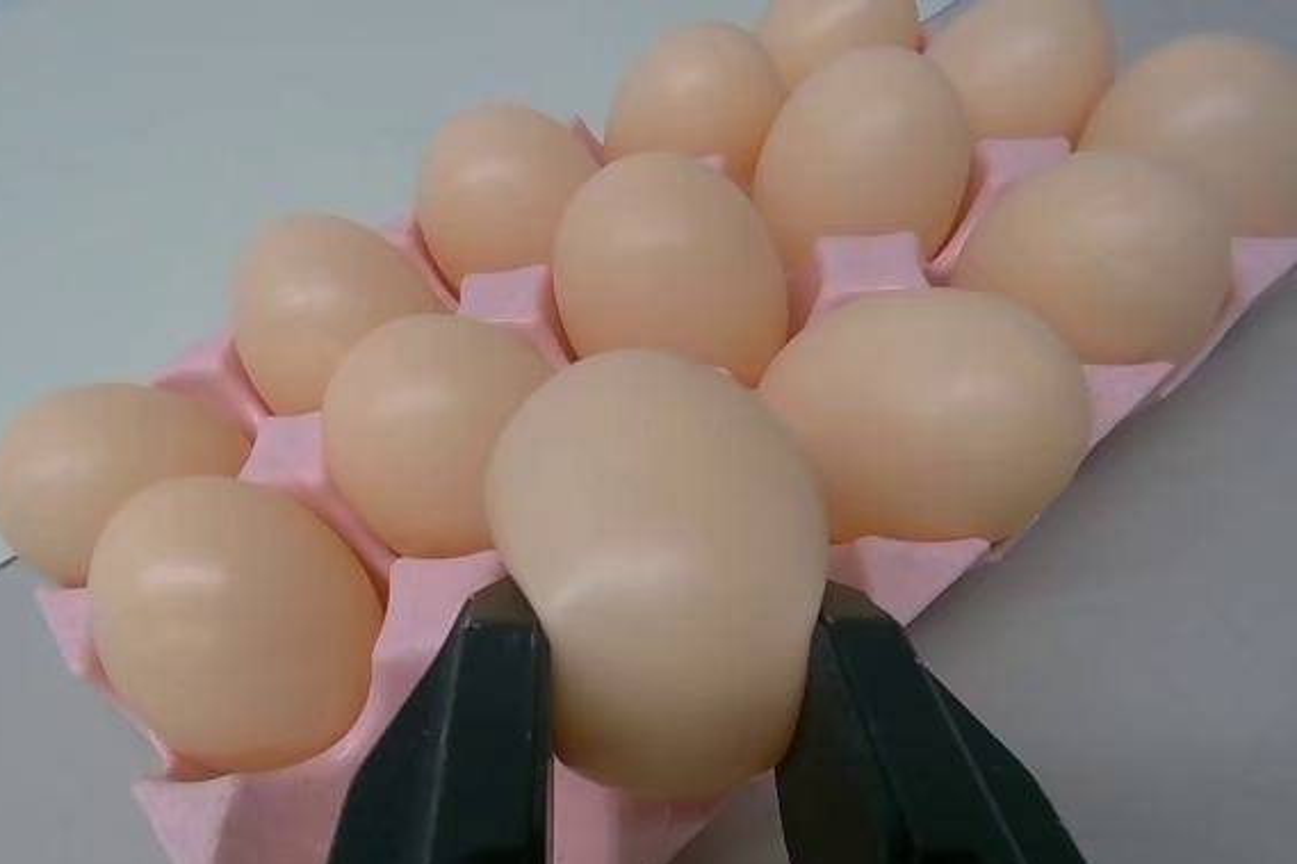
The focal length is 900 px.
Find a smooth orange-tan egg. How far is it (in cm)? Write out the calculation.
Position in the image: (235, 614)
Opposite edges: (120, 510), (343, 733)
Span in pixels = √((343 − 120)² + (733 − 510)²) = 315 px
Physical span ≈ 4.4 cm
Distance from the camera = focal length × physical span / span in pixels = 900 × 4.4 / 315 = 12.6 cm
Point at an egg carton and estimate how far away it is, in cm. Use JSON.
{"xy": [245, 837], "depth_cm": 11.5}
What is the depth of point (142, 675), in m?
0.123
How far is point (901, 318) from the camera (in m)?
0.121
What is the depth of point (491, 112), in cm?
17.9
